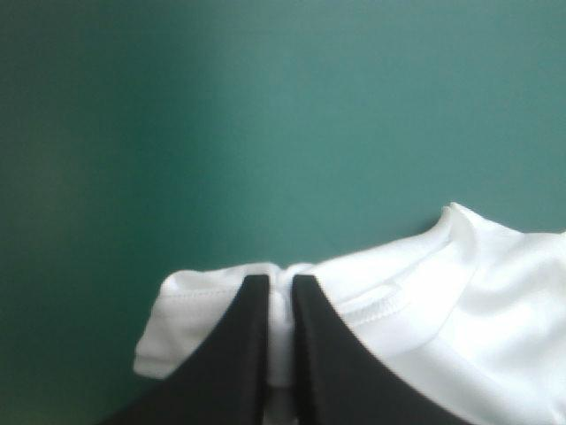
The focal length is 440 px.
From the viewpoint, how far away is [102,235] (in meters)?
0.296

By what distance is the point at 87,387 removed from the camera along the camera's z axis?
25.7cm

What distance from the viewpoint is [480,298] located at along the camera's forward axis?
28.4 centimetres

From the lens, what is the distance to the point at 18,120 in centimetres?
32.7

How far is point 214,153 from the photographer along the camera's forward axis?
329 mm

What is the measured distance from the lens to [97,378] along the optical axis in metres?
0.259

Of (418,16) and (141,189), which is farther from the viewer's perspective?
(418,16)

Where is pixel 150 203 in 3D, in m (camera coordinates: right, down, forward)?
(-0.090, 0.009, 0.308)

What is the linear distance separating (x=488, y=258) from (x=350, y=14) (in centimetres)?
24.3

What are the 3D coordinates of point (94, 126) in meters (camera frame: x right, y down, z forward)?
(-0.139, -0.049, 0.331)

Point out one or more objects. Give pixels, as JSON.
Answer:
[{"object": "T-shirt", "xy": [442, 310]}]

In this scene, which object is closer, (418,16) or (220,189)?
(220,189)

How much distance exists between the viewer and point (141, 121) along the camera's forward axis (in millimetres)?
336

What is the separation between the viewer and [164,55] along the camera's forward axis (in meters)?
0.364

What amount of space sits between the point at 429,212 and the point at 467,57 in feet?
0.529

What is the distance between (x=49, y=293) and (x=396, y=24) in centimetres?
35.4

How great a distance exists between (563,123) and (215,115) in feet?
0.944
